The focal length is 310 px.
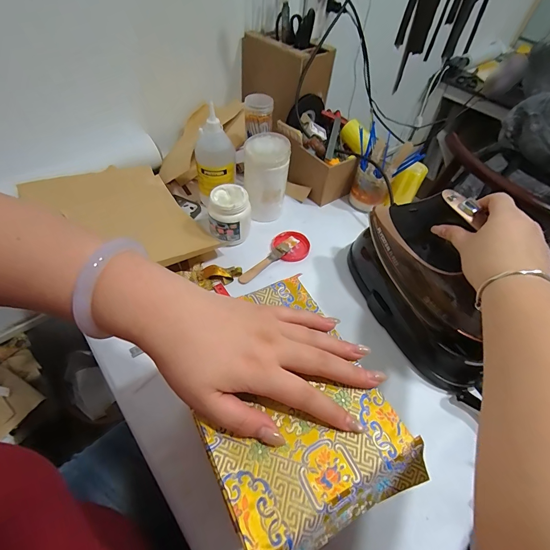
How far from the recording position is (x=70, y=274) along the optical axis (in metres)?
0.23

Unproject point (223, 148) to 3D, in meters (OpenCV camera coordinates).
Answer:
(-0.095, -0.232, 0.578)

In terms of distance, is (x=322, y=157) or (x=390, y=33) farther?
(x=390, y=33)

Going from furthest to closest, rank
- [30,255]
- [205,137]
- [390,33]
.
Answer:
[390,33] → [205,137] → [30,255]

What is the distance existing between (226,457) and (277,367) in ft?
0.24

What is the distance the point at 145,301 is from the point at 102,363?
0.26 meters

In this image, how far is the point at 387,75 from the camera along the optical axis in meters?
1.15

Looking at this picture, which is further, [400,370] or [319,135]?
[319,135]

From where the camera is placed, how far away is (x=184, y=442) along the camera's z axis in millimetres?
391

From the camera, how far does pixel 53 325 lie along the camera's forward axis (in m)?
0.86

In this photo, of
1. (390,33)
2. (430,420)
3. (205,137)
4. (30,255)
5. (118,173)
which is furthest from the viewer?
(390,33)

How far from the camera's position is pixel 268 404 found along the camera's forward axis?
255 millimetres

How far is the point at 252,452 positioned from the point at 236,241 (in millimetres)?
417

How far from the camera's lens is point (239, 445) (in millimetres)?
235

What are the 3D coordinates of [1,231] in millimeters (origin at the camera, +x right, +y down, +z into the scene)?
(-209, -33, 240)

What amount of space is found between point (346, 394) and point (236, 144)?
0.64 m

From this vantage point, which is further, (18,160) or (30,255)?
(18,160)

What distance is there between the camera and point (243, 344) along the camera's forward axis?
9.54 inches

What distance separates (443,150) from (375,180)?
1.18 meters

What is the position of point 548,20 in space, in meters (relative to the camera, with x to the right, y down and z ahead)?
(1.323, -1.232, 1.523)

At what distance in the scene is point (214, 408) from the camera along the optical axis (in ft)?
0.75

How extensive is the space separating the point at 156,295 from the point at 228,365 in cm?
8.0

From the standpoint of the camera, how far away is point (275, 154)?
559 mm
